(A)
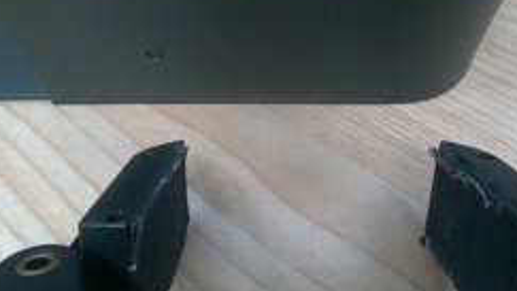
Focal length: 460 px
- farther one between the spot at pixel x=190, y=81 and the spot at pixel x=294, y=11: The spot at pixel x=190, y=81
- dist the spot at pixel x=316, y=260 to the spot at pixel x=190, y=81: 2.1 in
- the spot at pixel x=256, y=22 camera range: 3.9 in
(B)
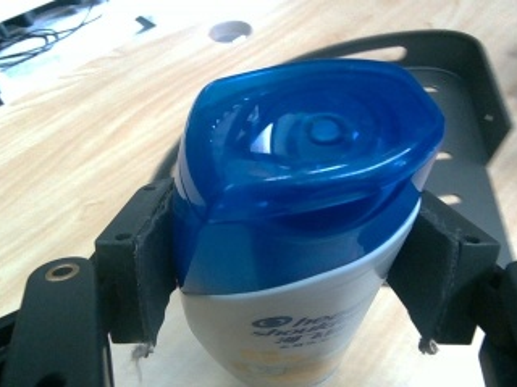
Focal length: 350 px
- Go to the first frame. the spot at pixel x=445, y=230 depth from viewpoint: 3.3 in
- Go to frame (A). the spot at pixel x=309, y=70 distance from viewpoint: 4.5 in
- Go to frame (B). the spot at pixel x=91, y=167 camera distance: 11.3 in
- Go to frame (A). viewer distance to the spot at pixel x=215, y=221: 4.3 in
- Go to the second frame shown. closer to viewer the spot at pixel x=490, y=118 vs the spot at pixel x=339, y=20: The spot at pixel x=490, y=118
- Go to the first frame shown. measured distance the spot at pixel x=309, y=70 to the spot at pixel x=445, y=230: 2.0 in
